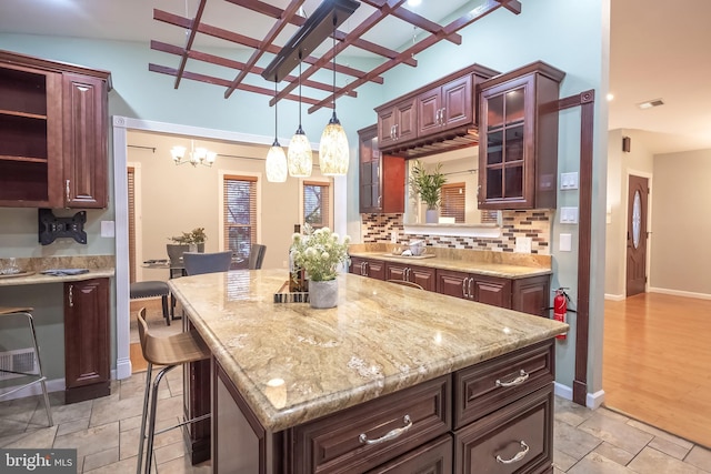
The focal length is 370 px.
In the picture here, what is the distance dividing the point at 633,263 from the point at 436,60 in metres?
5.20

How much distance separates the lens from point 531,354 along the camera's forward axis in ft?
4.22

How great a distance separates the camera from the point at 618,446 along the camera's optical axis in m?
2.12

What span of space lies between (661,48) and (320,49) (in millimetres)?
3327

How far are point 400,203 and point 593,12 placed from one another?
2423 millimetres

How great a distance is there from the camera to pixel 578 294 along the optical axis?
8.65 feet

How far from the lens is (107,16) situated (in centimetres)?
264

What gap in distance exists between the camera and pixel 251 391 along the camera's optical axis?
0.84 m

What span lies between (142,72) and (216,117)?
68cm

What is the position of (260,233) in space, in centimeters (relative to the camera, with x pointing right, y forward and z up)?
(-178, 686, 6)

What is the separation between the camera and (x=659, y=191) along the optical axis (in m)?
6.59

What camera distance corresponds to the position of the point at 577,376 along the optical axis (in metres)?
2.63

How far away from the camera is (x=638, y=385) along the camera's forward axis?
2891mm

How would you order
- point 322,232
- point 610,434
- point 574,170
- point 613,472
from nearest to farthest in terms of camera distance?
point 322,232
point 613,472
point 610,434
point 574,170

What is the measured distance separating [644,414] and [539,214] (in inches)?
60.0

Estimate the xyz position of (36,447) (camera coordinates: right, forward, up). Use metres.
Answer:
(-1.84, 2.10, -1.21)

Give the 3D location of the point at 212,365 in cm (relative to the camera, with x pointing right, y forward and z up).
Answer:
(-52, 134, -47)

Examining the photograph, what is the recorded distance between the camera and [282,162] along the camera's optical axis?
219cm

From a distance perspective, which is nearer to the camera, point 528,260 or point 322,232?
point 322,232

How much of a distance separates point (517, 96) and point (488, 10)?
1032 mm

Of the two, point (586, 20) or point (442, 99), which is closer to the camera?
point (586, 20)

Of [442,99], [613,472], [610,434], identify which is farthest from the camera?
[442,99]
